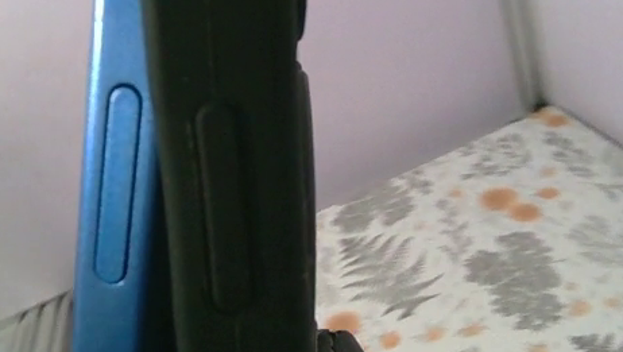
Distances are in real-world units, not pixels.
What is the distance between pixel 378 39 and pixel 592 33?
24.8cm

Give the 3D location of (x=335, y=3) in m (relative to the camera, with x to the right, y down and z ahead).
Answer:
(0.028, -0.214, 0.714)

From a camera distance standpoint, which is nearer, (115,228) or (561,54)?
(115,228)

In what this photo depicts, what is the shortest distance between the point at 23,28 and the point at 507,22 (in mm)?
609

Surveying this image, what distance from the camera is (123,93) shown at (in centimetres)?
4.9

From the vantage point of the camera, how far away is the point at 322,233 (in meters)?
0.74

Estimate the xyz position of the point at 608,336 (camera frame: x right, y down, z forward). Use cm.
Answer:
(25.1, 13.6, 50.5)

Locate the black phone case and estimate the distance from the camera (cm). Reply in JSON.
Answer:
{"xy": [225, 171], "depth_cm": 4.4}

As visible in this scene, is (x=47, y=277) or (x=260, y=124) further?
(x=47, y=277)

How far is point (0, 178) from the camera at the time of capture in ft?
2.36

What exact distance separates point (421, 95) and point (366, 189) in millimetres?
155

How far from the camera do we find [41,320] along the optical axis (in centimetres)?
80.3

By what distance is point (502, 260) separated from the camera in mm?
609

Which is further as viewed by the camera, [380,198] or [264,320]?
[380,198]

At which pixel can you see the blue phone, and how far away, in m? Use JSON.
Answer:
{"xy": [116, 171], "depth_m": 0.050}

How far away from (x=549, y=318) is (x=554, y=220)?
0.13 meters

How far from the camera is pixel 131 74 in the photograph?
48 millimetres

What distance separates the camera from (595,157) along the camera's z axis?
685mm

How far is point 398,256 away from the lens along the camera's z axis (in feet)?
2.19
